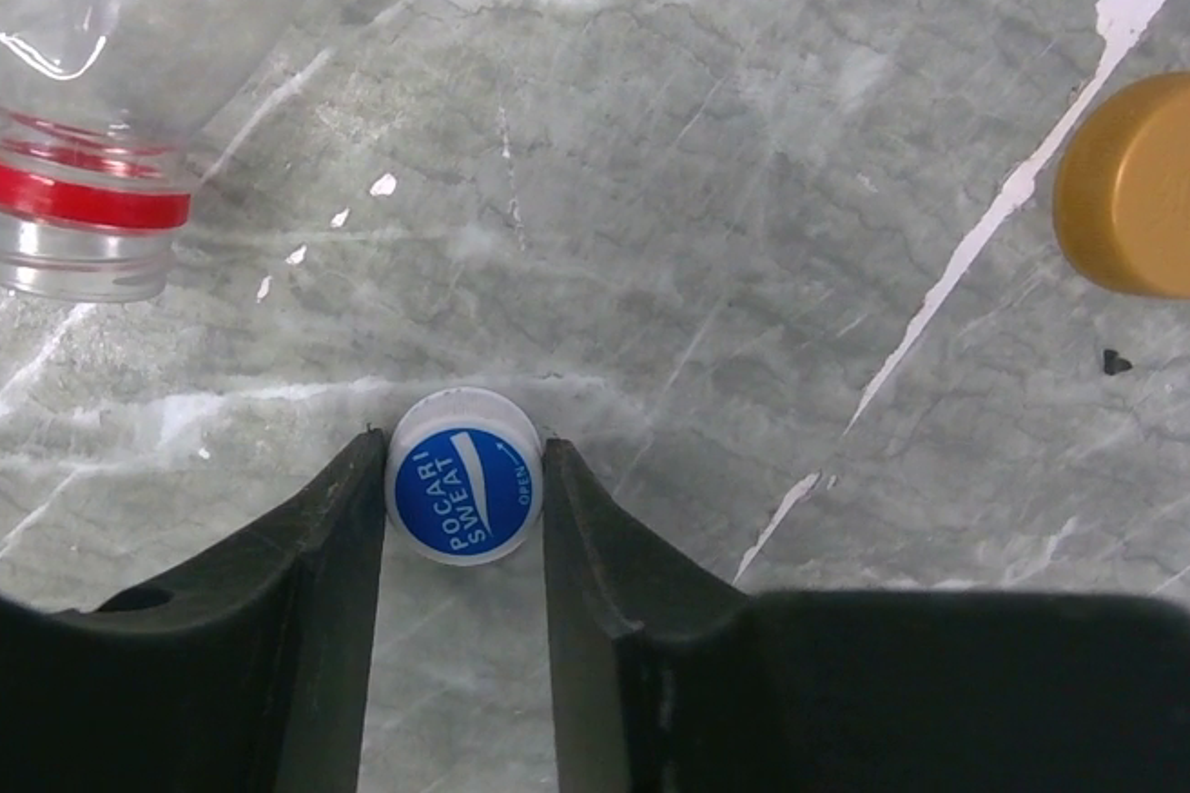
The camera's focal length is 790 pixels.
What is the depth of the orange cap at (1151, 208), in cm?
13.9
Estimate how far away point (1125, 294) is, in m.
0.148
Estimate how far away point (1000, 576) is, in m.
0.163
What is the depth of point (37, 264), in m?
0.109
